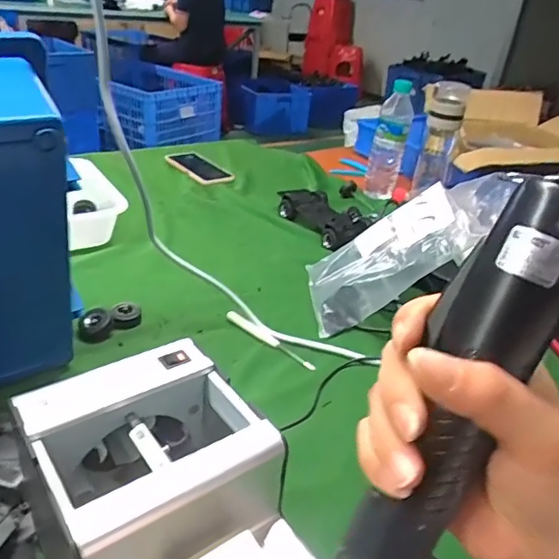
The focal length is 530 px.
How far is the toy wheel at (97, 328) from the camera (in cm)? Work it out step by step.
Opposite edges: (95, 308), (95, 343)
True size ≈ 4.1 cm
Size in the image = 343 - 308 = 35 px
Distance from the camera = focal length × true size / size in the image = 530 × 4.1 / 35 = 62.1 cm
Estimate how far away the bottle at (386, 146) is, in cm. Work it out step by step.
Opposite edges: (406, 79), (375, 198)
True size ≈ 24.6 cm
Size in the image = √((406 - 375)² + (198 - 79)²) = 123 px
Distance from the camera = focal length × true size / size in the image = 530 × 24.6 / 123 = 106.0 cm
